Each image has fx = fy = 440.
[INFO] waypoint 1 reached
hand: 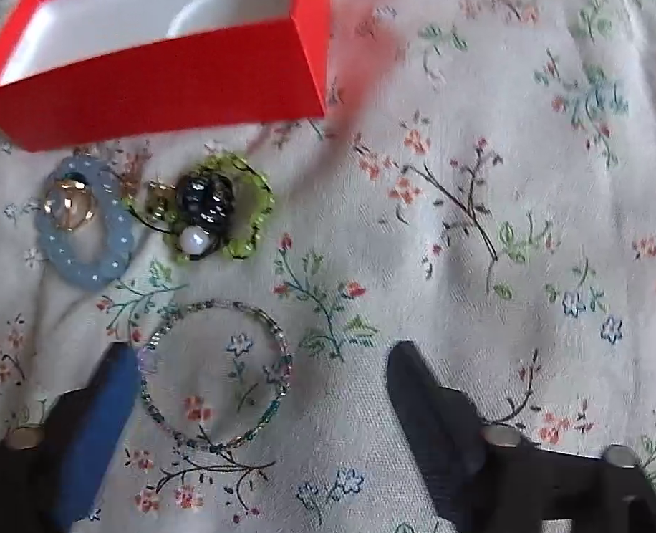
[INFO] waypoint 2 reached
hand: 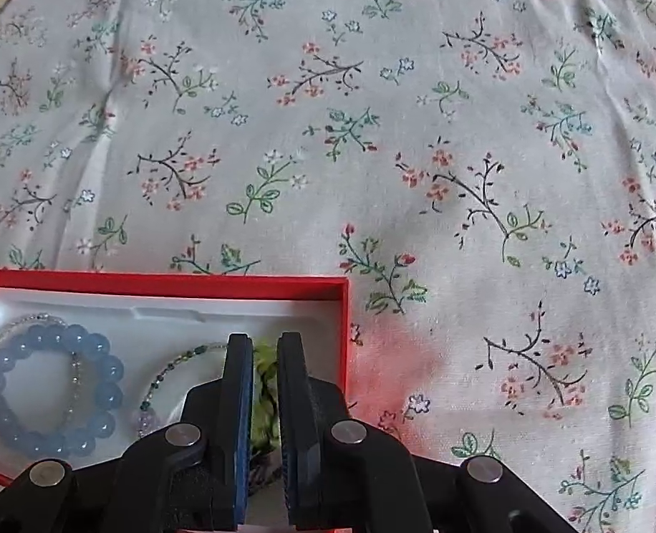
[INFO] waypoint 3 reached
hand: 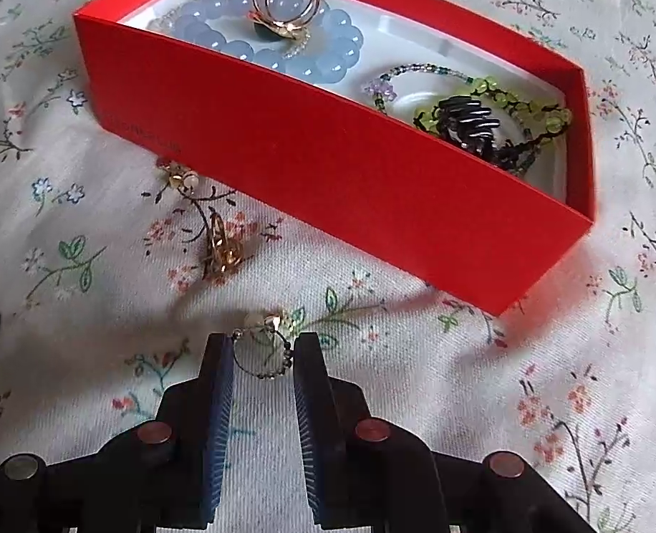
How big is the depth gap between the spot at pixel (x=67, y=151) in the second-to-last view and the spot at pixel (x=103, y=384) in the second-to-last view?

around 9.8 cm

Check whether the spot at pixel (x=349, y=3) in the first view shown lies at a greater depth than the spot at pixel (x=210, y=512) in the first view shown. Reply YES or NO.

YES

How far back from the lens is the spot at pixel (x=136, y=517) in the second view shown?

around 5.5 cm

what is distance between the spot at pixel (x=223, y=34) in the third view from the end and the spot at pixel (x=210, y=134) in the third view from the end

around 6.2 cm

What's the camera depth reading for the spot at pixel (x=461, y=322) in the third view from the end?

around 14.6 cm

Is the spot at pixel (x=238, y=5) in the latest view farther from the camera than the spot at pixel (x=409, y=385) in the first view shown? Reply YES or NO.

YES

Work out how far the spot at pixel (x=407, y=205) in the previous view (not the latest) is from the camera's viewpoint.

around 21.6 cm

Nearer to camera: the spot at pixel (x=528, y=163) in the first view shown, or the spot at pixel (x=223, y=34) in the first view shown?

the spot at pixel (x=223, y=34) in the first view shown

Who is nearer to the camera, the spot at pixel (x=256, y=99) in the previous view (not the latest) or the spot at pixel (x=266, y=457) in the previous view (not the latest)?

the spot at pixel (x=266, y=457) in the previous view (not the latest)

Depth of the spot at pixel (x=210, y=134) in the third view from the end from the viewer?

around 18.8 cm

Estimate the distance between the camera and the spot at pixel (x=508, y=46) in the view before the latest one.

around 24.9 cm

